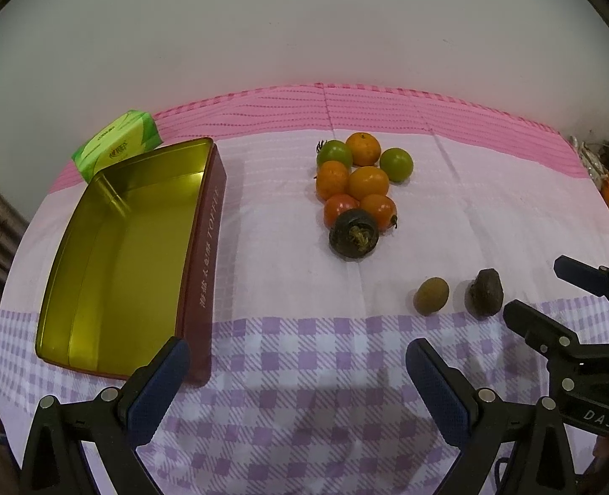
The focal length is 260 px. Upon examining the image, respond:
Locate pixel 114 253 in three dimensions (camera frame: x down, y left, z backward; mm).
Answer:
(4, 209, -231)

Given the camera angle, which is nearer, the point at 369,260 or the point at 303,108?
the point at 369,260

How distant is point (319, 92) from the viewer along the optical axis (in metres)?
0.377

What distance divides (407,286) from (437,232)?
6.8 cm

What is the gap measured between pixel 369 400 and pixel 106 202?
365 mm

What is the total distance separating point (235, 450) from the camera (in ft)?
0.421

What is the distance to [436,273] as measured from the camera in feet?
0.661

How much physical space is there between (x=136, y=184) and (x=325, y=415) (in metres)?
0.328

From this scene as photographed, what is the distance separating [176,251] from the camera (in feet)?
0.745

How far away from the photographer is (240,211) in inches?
9.74

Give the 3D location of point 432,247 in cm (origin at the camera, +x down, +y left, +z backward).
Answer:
(-0.1, -11.5, -21.5)

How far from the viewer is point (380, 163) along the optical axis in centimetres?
25.3

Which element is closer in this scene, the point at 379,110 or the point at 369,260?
the point at 369,260

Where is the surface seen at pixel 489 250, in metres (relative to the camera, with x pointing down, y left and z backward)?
(0.000, -0.182, -0.210)

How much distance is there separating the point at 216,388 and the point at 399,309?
14.9 cm

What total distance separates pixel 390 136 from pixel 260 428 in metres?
0.345

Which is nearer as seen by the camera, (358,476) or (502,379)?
(358,476)

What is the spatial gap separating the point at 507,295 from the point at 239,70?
1.621ft

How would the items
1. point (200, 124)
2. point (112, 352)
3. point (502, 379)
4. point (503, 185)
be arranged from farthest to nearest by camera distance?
point (200, 124) → point (503, 185) → point (112, 352) → point (502, 379)

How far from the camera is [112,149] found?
0.270 metres

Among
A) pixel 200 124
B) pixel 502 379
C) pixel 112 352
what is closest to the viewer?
pixel 502 379

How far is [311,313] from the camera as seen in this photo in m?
0.189

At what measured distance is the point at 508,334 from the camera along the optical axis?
0.165 meters
